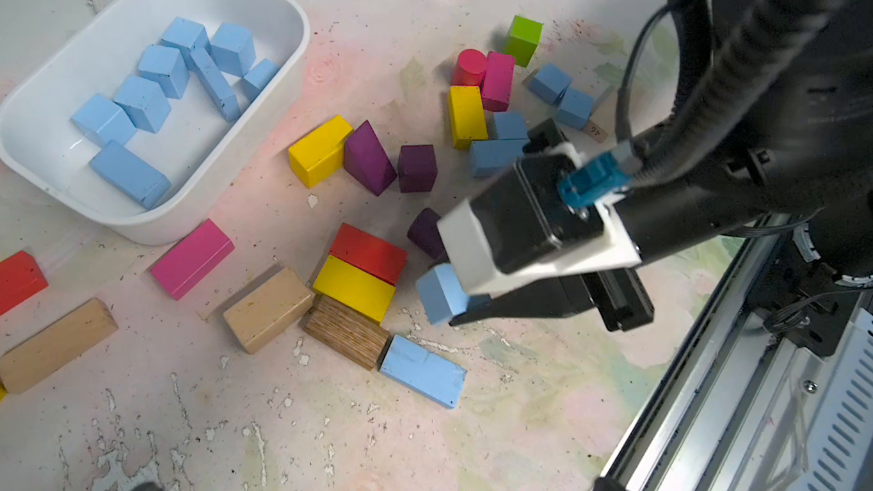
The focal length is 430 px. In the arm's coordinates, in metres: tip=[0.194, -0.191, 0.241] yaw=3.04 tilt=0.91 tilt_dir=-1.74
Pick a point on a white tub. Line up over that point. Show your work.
White tub: pixel (207, 1)
Where the gripper would land: (348, 464)
Offset right in the image ≈ -0.144 m
Offset up in the image ≈ 0.374 m
Image right, in the arm's axes = (cos(yaw), sin(yaw)) = (cos(3.04), sin(3.04)) = (-0.995, 0.101)
Image up, in the arm's axes = (-sin(yaw), cos(yaw)) = (-0.101, -0.995)
Move = offset right × image right + offset up × image up = -0.144 × (-0.995, 0.101) + 0.374 × (-0.101, -0.995) = (0.106, -0.387) m
Target = tip + move = (0.194, -0.191) + (0.106, -0.387) = (0.300, -0.578) m
Length of the move = √(0.106² + (-0.387)²) = 0.401 m
Already lined up (within 0.02 m)? 0.401 ≥ 0.02, so no
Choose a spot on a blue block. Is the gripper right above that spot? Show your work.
Blue block: pixel (411, 367)
Where the gripper would land: (348, 464)
Offset right in the image ≈ 0.045 m
Offset up in the image ≈ 0.060 m
Image right, in the arm's axes = (cos(yaw), sin(yaw)) = (cos(3.04), sin(3.04)) = (-0.995, 0.101)
Image up, in the arm's axes = (-sin(yaw), cos(yaw)) = (-0.101, -0.995)
Move = offset right × image right + offset up × image up = 0.045 × (-0.995, 0.101) + 0.060 × (-0.101, -0.995) = (-0.051, -0.055) m
Target = tip + move = (0.194, -0.191) + (-0.051, -0.055) = (0.143, -0.246) m
Length of the move = √((-0.051)² + (-0.055)²) = 0.075 m
Lined up (within 0.02 m)? 0.075 ≥ 0.02, so no
